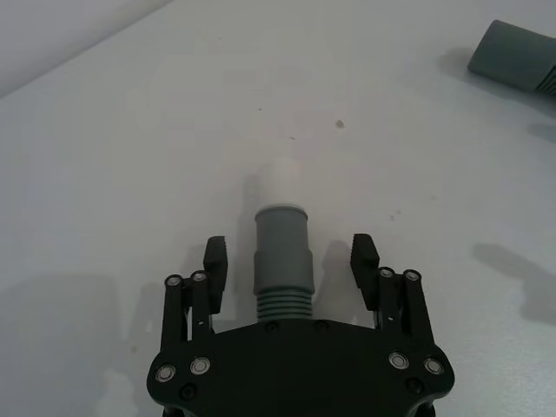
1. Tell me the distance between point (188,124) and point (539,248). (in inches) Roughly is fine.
9 in.
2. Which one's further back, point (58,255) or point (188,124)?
Point (188,124).
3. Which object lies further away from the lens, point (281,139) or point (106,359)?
Point (281,139).
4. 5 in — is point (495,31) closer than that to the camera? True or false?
False.
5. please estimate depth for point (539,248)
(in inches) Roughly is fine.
7 in.
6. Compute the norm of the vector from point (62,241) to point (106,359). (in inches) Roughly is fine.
3 in.
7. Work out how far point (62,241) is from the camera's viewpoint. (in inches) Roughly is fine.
8 in.
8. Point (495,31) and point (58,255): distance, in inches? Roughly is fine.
12 in.
